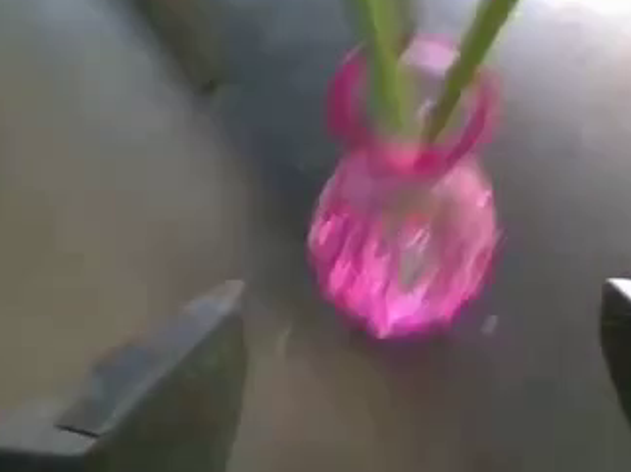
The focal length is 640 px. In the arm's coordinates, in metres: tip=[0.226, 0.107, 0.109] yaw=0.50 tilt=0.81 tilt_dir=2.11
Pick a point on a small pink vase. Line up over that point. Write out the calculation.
Small pink vase: at (394, 267)
Spot straight below the gripper: (421, 402)
Error right in the picture ~ -0.009 m
Error up in the picture ~ 0.028 m
Picture right, in the arm's axes = (cos(yaw), sin(yaw)) = (cos(0.50), sin(0.50)) = (0.878, 0.479)
Picture up, in the arm's axes = (-sin(yaw), cos(yaw)) = (-0.479, 0.878)
Move = error right * picture right + error up * picture up = -0.009 * (0.878, 0.479) + 0.028 * (-0.479, 0.878) = (-0.021, 0.020) m
Goal = tip + move = (0.226, 0.107) + (-0.021, 0.020) = (0.205, 0.127) m
Distance to move = sqrt((-0.021)**2 + 0.020**2) = 0.029 m
Lined up to begin with (within 0.02 m)? 0.029 >= 0.02, so no
